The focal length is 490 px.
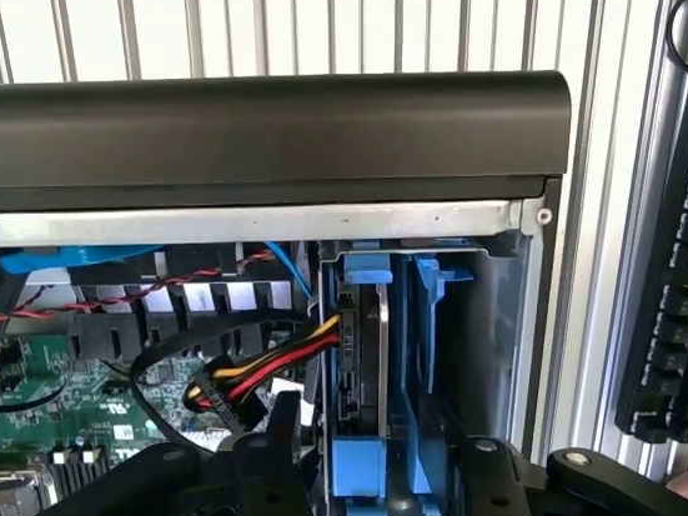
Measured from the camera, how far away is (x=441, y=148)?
148 millimetres

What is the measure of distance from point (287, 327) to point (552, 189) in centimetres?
14.8

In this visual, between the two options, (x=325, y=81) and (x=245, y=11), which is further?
(x=245, y=11)

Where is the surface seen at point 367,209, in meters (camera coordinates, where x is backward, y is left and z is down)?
(-0.153, -0.007, -0.015)

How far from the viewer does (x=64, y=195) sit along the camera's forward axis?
14.7cm

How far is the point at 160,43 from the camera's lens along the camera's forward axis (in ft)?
0.981

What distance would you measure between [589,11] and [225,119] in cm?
26.8

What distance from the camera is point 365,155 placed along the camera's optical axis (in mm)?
147

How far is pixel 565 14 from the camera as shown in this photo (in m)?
0.305

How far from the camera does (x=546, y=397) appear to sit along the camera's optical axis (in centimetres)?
37.5

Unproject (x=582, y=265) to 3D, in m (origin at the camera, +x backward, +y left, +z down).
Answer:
(-0.349, -0.166, 0.005)

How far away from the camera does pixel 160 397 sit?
13.20 inches

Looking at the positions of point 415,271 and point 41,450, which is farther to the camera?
point 41,450

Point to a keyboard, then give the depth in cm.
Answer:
[673,275], 32.6 cm

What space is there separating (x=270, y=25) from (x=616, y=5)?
0.689 feet

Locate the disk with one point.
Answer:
(360, 352)

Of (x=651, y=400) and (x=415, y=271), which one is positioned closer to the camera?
(x=415, y=271)

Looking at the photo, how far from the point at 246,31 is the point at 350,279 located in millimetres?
206

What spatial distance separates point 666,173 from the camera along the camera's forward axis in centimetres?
33.1
